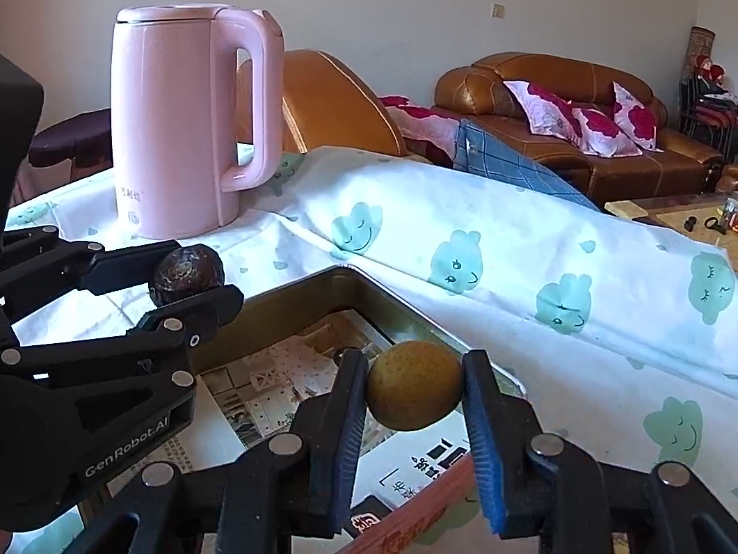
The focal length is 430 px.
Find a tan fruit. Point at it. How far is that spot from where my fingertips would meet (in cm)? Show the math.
Where the fingertips would meet: pixel (414, 369), depth ≈ 12.9 cm
Tan fruit: pixel (414, 394), depth ≈ 10.4 cm
Ahead = object depth − fingertip depth = 10.4 − 12.9 = -2.5 cm
Right of the fingertips ≈ 0.0 cm
Down from the fingertips ≈ 0.0 cm
Total distance = √(ahead² + right² + down²) = √((-2.5)² + 0.0² + 0.0²) = 2.5 cm
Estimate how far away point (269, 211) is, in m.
0.404
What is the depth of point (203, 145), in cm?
34.2
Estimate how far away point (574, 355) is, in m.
0.275
